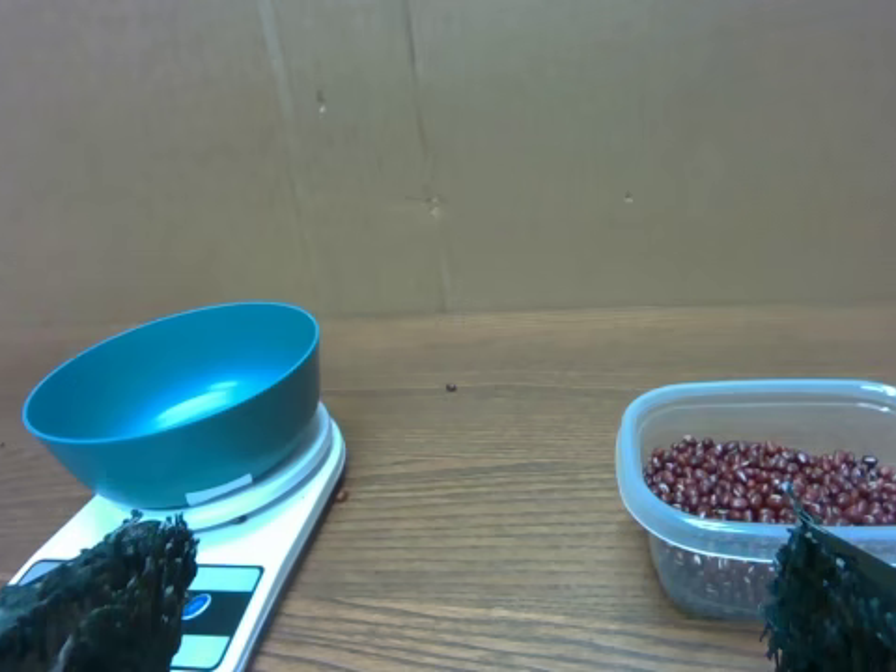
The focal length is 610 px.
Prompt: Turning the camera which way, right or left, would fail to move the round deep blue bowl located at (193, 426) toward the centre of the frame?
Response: Right

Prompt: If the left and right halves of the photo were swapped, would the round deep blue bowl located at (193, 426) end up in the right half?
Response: Yes

